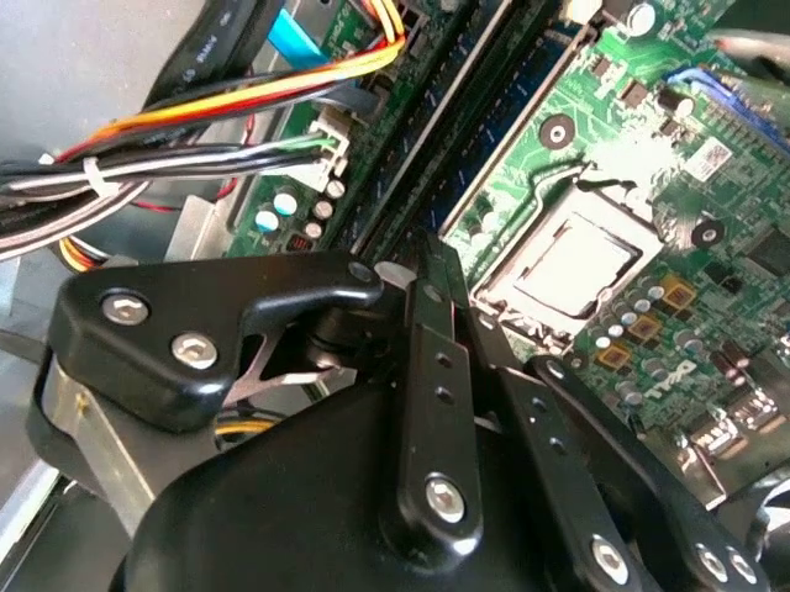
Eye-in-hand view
The photo places the CPU socket at (588, 249) at a depth of 18.2 cm.
Edge to edge, the CPU socket at (588, 249) spans 5.8 cm.
